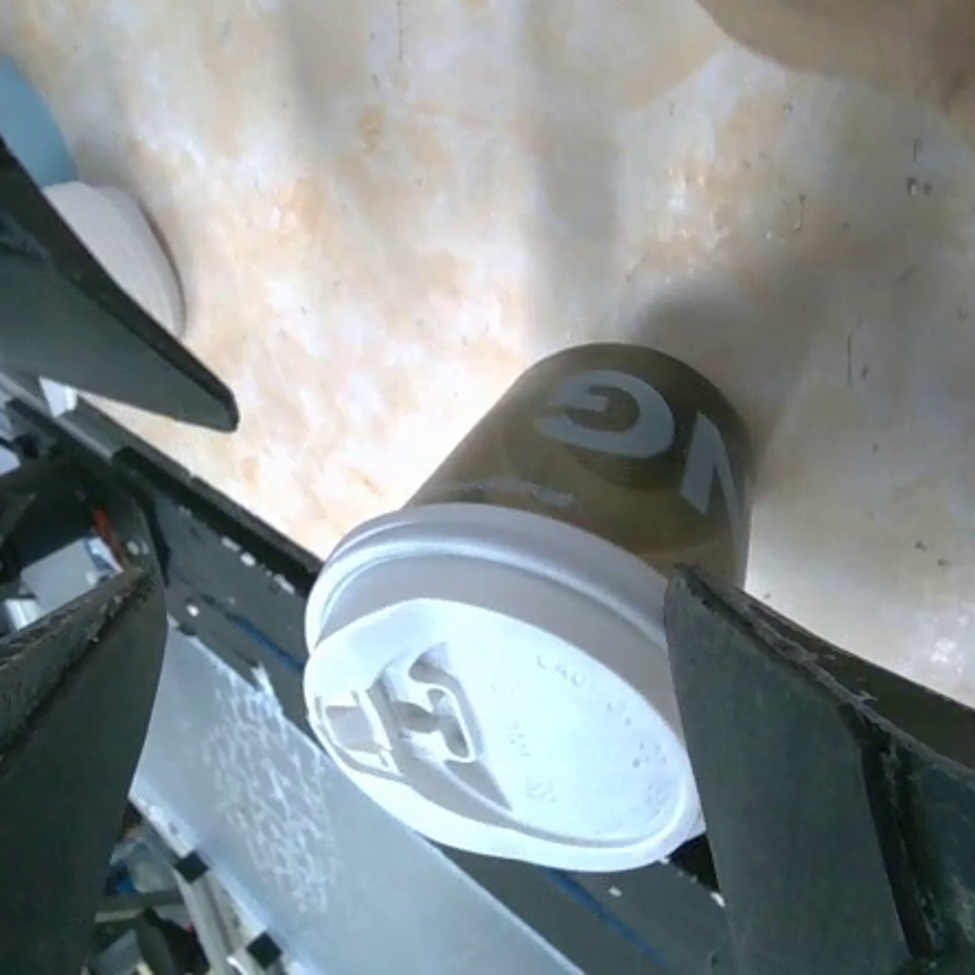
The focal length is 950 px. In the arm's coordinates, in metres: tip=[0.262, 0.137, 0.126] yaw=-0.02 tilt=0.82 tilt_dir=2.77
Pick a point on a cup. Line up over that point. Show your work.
Cup: at (487, 678)
Where the gripper would land: (495, 531)
Offset right in the picture: about 0.006 m
Offset up in the picture: about -0.027 m
Picture right, in the arm's axes = (cos(yaw), sin(yaw)) = (cos(-0.02), sin(-0.02)) = (1.000, -0.020)
Picture up, in the arm's axes = (-sin(yaw), cos(yaw)) = (0.020, 1.000)
Move = offset right * picture right + offset up * picture up = 0.006 * (1.000, -0.020) + (-0.027) * (0.020, 1.000) = (0.005, -0.027) m
Goal = tip + move = (0.262, 0.137) + (0.005, -0.027) = (0.267, 0.110) m
Length of the move = sqrt(0.005^2 + (-0.027)^2) = 0.027 m
Lined up before moving (within 0.02 m)? 0.027 >= 0.02, so no
